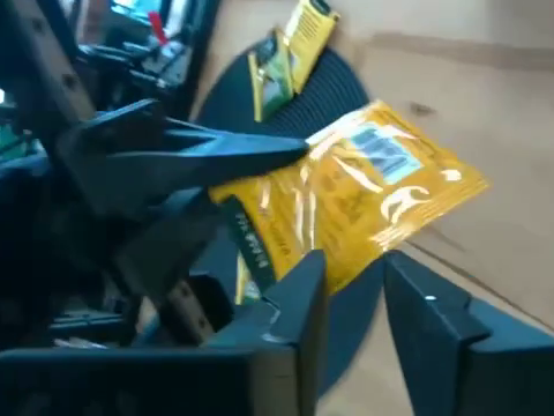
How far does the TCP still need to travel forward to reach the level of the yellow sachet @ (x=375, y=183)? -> Still 19 mm.
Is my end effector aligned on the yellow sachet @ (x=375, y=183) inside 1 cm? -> Nope.
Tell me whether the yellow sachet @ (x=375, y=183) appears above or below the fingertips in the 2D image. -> The yellow sachet @ (x=375, y=183) appears above the fingertips in the 2D image.
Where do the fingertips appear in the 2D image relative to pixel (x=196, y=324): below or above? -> In the 2D image, the fingertips are above pixel (x=196, y=324).
